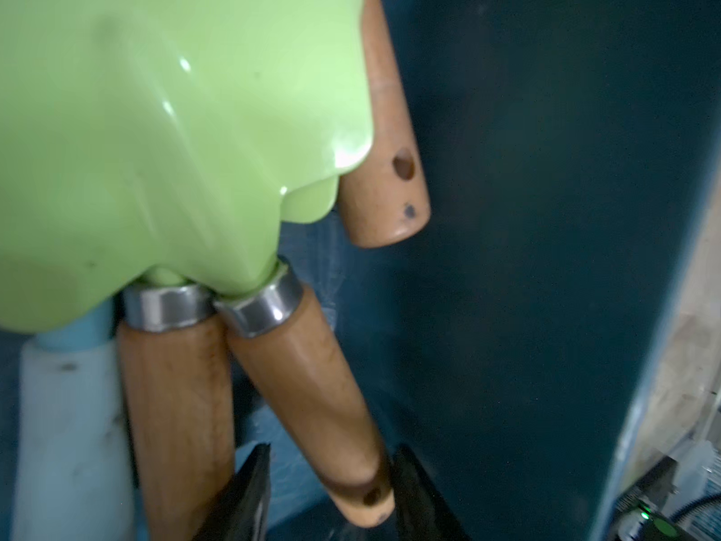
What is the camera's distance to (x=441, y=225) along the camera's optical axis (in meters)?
0.084

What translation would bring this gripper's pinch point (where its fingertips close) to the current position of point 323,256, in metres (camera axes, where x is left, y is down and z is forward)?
(0.004, -0.052, 0.001)

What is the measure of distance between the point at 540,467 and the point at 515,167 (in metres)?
0.063

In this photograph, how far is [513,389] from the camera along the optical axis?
0.246 feet

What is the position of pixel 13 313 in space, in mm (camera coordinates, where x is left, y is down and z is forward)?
(57, 7, 45)

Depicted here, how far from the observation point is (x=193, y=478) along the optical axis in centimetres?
6.6

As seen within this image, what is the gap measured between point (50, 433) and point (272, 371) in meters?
0.045

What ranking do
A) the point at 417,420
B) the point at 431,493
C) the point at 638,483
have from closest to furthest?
1. the point at 431,493
2. the point at 417,420
3. the point at 638,483

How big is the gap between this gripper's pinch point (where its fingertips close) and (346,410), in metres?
0.027

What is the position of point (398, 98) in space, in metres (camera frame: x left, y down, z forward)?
(-0.008, -0.035, 0.066)

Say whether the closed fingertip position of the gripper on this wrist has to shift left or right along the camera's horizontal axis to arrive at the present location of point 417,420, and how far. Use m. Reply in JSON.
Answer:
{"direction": "right", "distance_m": 0.026}

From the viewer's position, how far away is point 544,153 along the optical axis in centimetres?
6.4

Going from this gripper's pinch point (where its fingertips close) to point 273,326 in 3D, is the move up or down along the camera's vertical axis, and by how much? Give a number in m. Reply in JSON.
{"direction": "up", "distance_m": 0.037}

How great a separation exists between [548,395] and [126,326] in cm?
9.0

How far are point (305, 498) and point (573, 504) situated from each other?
0.320ft

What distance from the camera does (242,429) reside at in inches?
3.99

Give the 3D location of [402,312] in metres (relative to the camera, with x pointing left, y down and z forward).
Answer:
(-0.013, 0.013, 0.100)

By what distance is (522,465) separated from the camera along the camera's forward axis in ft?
0.249

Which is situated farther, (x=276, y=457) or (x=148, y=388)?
(x=276, y=457)

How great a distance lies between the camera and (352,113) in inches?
2.22

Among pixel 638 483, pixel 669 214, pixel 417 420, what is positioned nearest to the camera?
pixel 669 214

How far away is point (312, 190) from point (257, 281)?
0.069 feet

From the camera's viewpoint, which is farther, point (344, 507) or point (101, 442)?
point (344, 507)

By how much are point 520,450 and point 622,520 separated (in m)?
0.390

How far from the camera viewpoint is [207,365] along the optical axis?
0.207 ft

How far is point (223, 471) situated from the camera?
0.070 meters
